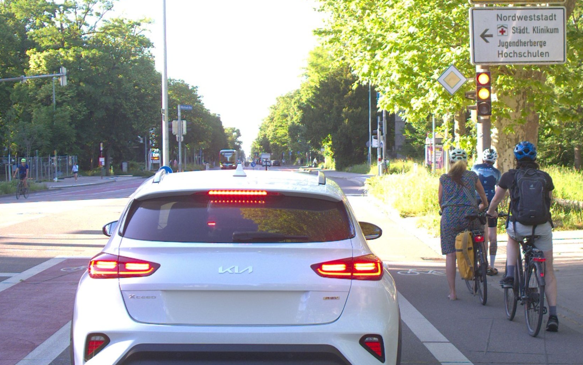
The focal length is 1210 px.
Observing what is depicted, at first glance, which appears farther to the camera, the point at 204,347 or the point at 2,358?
the point at 2,358

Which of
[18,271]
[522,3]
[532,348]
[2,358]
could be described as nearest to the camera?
[2,358]

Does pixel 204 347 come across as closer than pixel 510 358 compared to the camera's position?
Yes

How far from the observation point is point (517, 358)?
32.3 ft

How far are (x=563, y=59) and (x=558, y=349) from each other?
12.9 meters

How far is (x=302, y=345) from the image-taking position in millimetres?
6083

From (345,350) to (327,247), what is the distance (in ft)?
1.79

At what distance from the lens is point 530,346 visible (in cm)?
1049

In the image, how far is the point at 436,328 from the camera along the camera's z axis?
1151cm

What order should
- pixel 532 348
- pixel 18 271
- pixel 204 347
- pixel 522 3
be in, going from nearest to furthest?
pixel 204 347 < pixel 532 348 < pixel 18 271 < pixel 522 3

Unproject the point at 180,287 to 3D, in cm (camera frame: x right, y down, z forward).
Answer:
(-56, 53, 611)

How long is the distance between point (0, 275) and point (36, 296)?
2652 millimetres

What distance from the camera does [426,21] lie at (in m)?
23.4

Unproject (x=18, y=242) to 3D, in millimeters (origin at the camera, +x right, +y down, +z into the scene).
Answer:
(-5026, 1105, 22289)

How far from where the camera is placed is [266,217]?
21.1 feet

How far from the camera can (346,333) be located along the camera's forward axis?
20.2 feet

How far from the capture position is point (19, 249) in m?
20.6

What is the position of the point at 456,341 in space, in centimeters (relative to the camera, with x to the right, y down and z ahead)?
(146, 140, 1067)

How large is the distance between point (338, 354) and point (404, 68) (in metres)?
18.1

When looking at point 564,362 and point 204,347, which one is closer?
point 204,347

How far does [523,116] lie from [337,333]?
2017 centimetres

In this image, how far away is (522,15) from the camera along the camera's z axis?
22184 millimetres

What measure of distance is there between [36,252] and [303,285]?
14.7 m
